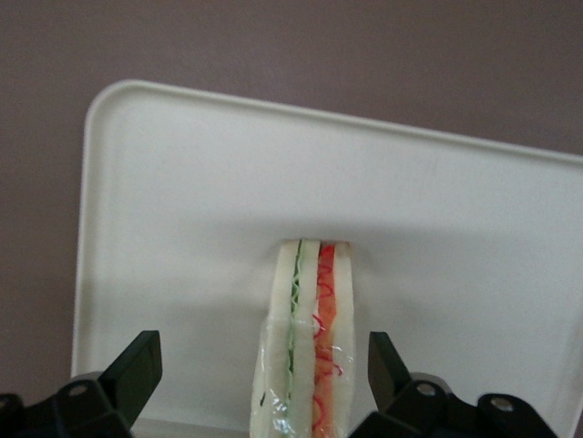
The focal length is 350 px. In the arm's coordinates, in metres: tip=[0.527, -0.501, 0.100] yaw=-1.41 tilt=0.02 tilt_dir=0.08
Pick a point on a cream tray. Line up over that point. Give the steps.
Cream tray: pixel (182, 182)
Going straight down, the gripper lands at: (270, 316)
Offset right in the image ≈ -0.063 m
Offset up in the image ≈ 0.069 m
Image right, in the arm's axes = (cos(yaw), sin(yaw)) = (cos(-1.41), sin(-1.41)) = (0.160, -0.987)
Image up, in the arm's axes = (-sin(yaw), cos(yaw)) = (0.987, 0.160)
Move = offset right * image right + offset up * image up = -0.063 * (0.160, -0.987) + 0.069 * (0.987, 0.160) = (0.058, 0.073) m
Target = tip + move = (0.527, -0.501) + (0.058, 0.073) = (0.585, -0.428) m
Length of the move = sqrt(0.058^2 + 0.073^2) = 0.093 m
Lined up already (within 0.02 m)? 0.093 >= 0.02, so no
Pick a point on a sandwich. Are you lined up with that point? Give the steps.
Sandwich: pixel (310, 347)
Going straight down, the gripper lands at: (270, 316)
Offset right in the image ≈ 0.020 m
Offset up in the image ≈ -0.012 m
Image right, in the arm's axes = (cos(yaw), sin(yaw)) = (cos(-1.41), sin(-1.41)) = (0.160, -0.987)
Image up, in the arm's axes = (-sin(yaw), cos(yaw)) = (0.987, 0.160)
Move = offset right * image right + offset up * image up = 0.020 * (0.160, -0.987) + (-0.012) * (0.987, 0.160) = (-0.009, -0.022) m
Target = tip + move = (0.527, -0.501) + (-0.009, -0.022) = (0.518, -0.523) m
Length of the move = sqrt((-0.009)^2 + (-0.022)^2) = 0.024 m
Lined up (within 0.02 m)? 0.024 >= 0.02, so no
